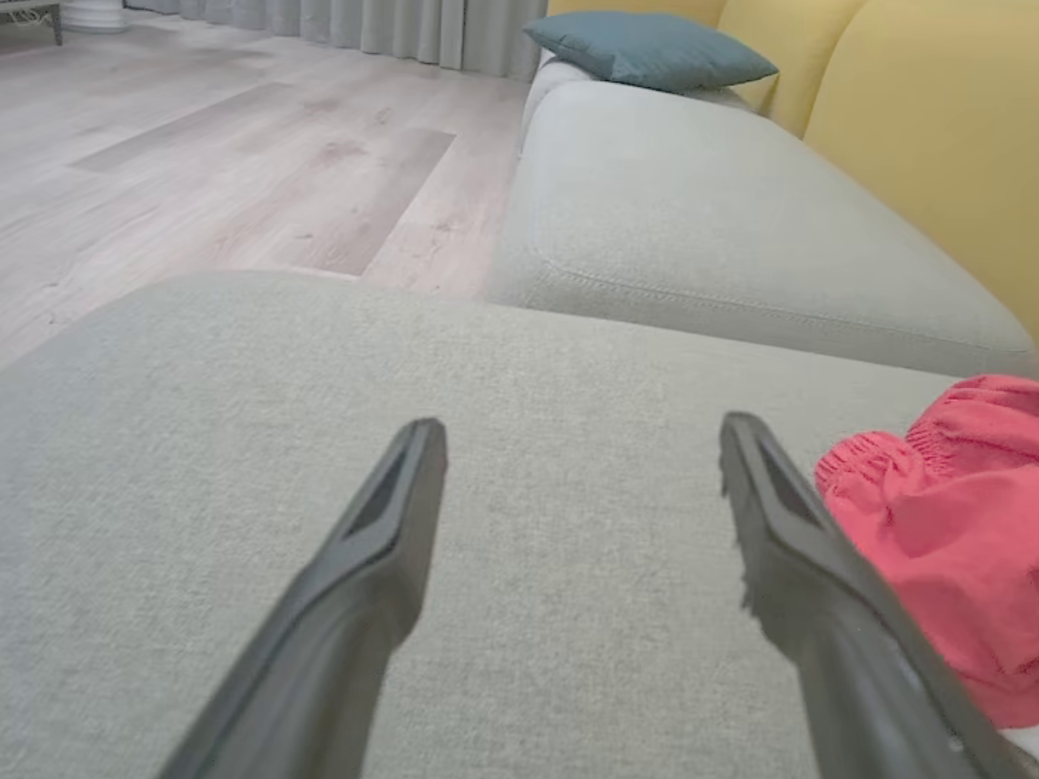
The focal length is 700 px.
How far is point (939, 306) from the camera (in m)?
0.691
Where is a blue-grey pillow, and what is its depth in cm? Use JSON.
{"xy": [644, 49], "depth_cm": 160.2}
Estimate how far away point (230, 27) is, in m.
3.351
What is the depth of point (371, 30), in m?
3.426
